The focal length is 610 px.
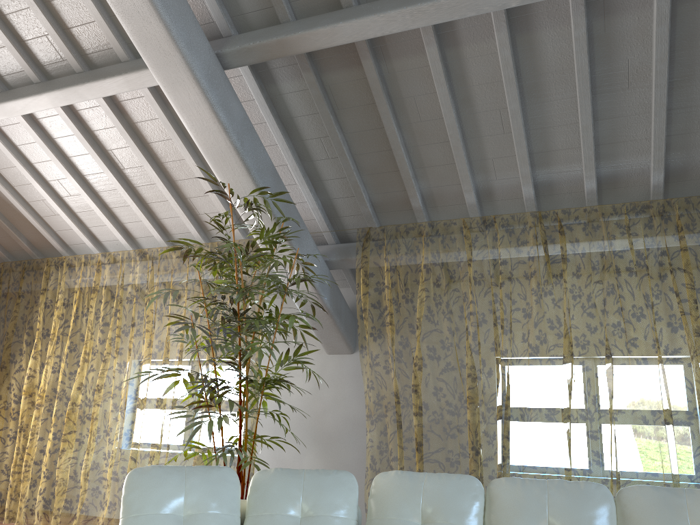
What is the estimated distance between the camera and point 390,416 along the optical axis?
35.3 feet

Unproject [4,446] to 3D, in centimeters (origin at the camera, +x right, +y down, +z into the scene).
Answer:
(-846, 451, 1484)

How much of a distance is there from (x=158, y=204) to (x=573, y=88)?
3.62 meters

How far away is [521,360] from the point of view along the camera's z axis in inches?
400

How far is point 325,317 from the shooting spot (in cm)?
531

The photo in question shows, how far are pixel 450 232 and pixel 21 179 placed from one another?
7489 mm

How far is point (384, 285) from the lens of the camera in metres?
11.6

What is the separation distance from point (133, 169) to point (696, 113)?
4287 mm

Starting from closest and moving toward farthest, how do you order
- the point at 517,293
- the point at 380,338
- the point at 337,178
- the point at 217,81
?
1. the point at 217,81
2. the point at 337,178
3. the point at 517,293
4. the point at 380,338

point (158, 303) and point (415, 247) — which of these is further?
point (158, 303)

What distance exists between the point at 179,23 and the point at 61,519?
13083 mm

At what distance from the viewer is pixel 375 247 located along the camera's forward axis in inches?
468

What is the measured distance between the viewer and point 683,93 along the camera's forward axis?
3.72m

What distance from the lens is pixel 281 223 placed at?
4521 mm

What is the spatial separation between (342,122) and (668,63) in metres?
2.10

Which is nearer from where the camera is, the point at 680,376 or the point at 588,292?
the point at 680,376

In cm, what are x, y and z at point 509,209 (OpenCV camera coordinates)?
(124, -41, 471)

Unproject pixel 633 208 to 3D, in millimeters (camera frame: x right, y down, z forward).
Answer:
(4560, -875, 9756)

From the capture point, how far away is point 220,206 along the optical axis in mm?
5261

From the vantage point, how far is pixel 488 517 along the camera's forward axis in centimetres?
236

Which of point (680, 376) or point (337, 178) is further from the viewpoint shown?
point (680, 376)

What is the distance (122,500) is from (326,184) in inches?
119

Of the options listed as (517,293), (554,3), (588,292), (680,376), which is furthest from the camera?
(517,293)
